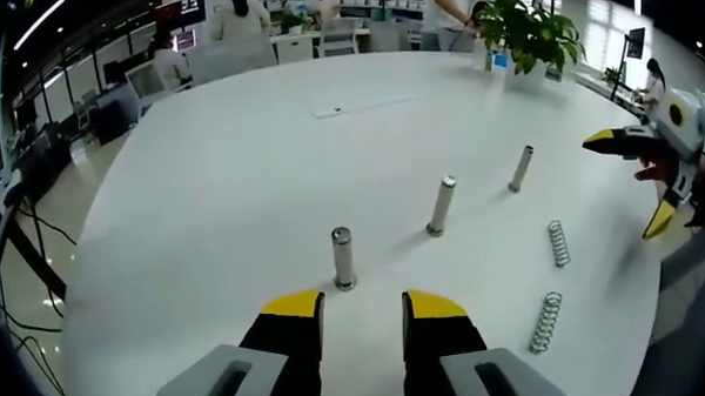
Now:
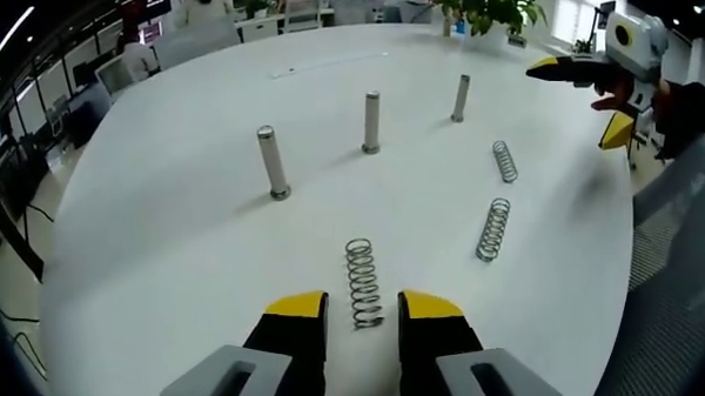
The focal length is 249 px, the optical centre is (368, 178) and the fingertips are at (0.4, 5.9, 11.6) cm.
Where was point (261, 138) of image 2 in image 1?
[336, 241]
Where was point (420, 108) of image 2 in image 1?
[477, 173]
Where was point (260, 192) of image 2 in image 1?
[320, 278]
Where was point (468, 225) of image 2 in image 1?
[522, 312]
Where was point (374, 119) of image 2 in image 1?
[445, 205]
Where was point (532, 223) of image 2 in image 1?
[577, 312]
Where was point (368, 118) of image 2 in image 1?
[439, 203]
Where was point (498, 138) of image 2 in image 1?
[554, 216]
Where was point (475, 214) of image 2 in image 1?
[528, 301]
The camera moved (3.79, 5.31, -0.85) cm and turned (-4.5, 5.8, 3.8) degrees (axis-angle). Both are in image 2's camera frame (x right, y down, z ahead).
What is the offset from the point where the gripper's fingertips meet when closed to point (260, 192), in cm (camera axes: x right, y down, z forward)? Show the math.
Match in image 1: (320, 278)
Lens distortion: too large to triangulate
Depth by eye ≈ 18.8 cm
Right of the camera ≈ -8.7 cm
Down from the camera ≈ 1.1 cm
Offset = (right, down, depth) - fingertips = (-8.7, 1.1, 18.8) - (0.4, 5.9, 11.6) = (-9.1, -4.8, 7.2) cm
If I closed now, would that point be between the fingertips? no
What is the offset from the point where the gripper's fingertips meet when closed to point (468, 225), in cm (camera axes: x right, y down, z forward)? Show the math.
Match in image 1: (522, 312)
Lens distortion: too large to triangulate
Depth by eye ≈ 16.7 cm
Right of the camera ≈ 7.2 cm
Down from the camera ≈ 3.4 cm
Offset = (right, down, depth) - fingertips = (7.2, 3.4, 16.7) - (0.4, 5.9, 11.6) = (6.8, -2.5, 5.1) cm
If I closed now, would that point be between the fingertips? no
